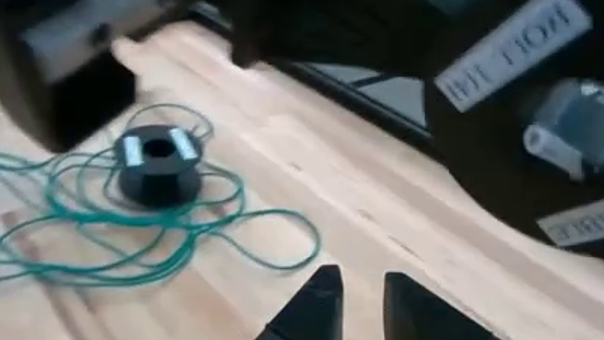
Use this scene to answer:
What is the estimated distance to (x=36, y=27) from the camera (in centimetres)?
9.7

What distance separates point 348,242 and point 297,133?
0.17m

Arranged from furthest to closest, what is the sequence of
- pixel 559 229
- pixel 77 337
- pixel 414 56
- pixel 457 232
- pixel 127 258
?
pixel 457 232 > pixel 127 258 > pixel 77 337 > pixel 414 56 > pixel 559 229

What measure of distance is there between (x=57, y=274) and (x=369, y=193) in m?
0.25

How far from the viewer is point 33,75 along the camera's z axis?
0.10 meters

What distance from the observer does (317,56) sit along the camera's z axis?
15.0 centimetres

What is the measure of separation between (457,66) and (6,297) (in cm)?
31.6

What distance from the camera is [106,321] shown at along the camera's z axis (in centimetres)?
29.8

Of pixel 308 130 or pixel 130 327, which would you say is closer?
pixel 130 327

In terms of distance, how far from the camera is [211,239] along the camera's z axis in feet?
1.21

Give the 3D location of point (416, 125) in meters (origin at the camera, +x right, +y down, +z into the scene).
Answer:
(0.120, -0.046, 0.511)

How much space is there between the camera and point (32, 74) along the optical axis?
3.91 inches

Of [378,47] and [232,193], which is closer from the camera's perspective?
[378,47]

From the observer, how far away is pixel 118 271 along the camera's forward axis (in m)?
0.33

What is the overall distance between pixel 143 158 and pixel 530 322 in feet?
1.00

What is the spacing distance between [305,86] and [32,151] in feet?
1.01

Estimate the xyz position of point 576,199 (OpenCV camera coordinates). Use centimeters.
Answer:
(5.9, 0.6, 10.1)

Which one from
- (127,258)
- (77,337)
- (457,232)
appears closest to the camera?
(77,337)

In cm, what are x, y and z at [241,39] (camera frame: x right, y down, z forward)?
(-1.7, -3.6, 14.1)

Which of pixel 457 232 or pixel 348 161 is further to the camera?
pixel 348 161

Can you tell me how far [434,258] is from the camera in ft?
1.22

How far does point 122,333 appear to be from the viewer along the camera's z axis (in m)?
0.29
